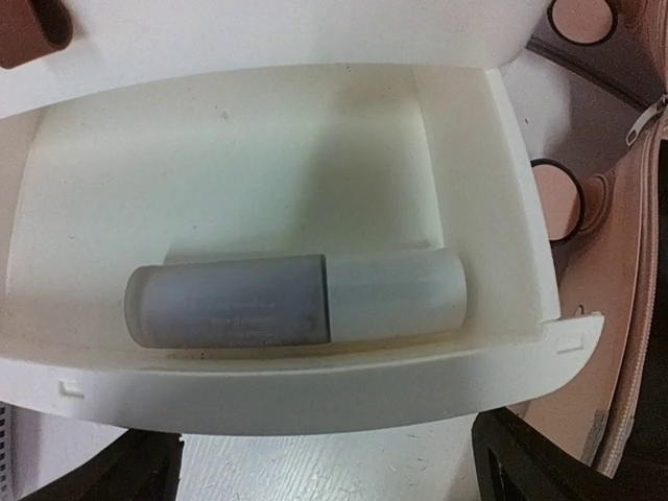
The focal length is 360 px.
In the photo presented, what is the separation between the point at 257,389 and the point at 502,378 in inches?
2.11

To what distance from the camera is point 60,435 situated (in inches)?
7.82

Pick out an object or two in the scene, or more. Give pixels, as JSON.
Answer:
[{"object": "grey-and-white tube", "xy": [292, 301]}]

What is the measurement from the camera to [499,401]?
7.0 cm

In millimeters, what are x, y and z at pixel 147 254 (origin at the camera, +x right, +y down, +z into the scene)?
(-72, 1, 131)

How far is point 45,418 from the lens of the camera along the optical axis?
0.202 metres

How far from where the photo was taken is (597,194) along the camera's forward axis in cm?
18.6

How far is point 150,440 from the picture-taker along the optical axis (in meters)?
0.078

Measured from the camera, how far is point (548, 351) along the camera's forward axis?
0.236 ft

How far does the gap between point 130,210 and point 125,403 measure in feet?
0.308

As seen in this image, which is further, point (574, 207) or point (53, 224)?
point (574, 207)

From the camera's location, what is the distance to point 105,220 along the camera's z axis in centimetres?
13.5

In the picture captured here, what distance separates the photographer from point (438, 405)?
69 millimetres

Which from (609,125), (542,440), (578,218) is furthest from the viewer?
(609,125)

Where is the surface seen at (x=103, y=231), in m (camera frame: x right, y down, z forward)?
(-0.096, -0.009, 0.134)

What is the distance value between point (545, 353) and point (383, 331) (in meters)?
0.047

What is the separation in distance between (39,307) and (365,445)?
0.196 m

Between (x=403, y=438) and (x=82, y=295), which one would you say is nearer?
(x=82, y=295)
